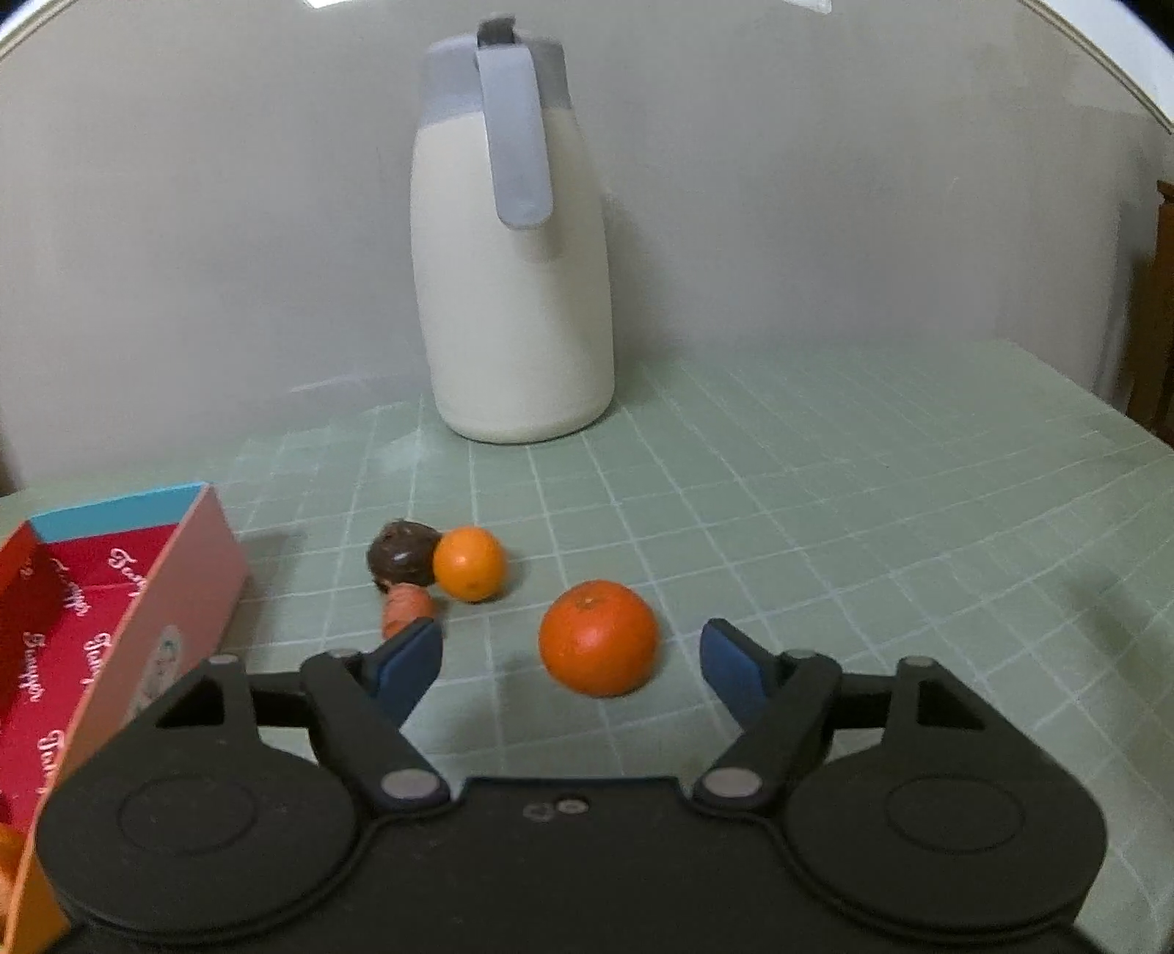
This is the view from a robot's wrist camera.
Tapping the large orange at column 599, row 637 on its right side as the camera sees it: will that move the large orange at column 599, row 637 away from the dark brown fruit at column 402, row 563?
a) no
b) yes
a)
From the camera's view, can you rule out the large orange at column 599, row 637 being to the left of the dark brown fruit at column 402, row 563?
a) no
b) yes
b)
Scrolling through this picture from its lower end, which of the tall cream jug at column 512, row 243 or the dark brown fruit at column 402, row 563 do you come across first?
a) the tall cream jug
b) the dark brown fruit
b)
